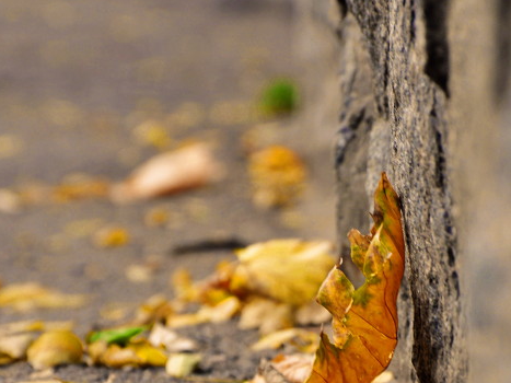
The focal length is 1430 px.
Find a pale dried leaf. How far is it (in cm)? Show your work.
Location: (170, 174)
Endpoints: (109, 195), (213, 159)
Size in the image = sqrt((213 - 109)^2 + (195 - 159)^2) = 110 px
True size ≈ 8.4 cm
Depth = focal length * true size / size in the image = 1430 * 8.4 / 110 = 109.2 cm
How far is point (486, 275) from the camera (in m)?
0.410
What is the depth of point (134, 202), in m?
1.062
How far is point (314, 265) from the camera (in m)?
0.728
